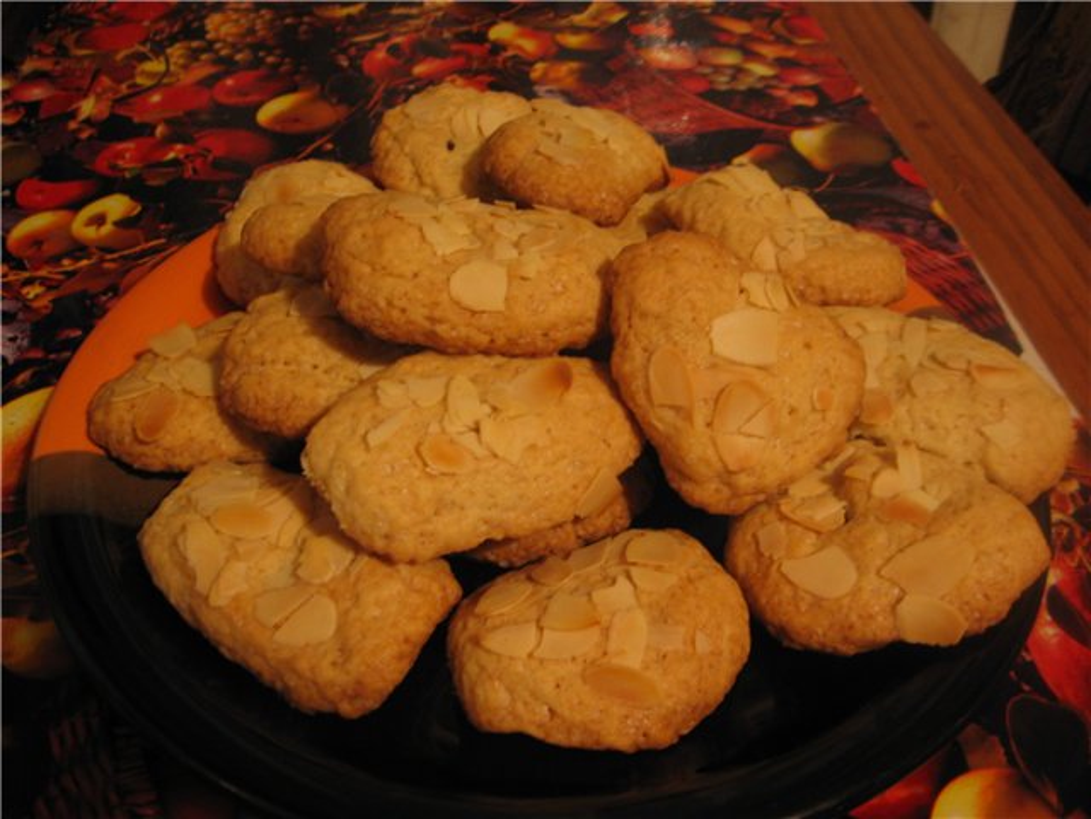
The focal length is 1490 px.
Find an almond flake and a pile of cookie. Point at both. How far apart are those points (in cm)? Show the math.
Almond flake: pixel (929, 565), depth ~ 31.7 cm
Pile of cookie: pixel (559, 425), depth ~ 32.4 cm
Gap in the image plane ~ 8.4 cm
Depth gap = 32.4 - 31.7 = 0.7 cm
Straight-line distance = sqrt(gap in the image plane**2 + depth gap**2) = sqrt(8.4**2 + 0.7**2) = 8.4 cm
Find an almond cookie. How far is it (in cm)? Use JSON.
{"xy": [469, 451], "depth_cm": 31.9}
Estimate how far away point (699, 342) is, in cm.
32.2
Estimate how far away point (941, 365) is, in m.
0.36
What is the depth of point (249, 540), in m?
0.33
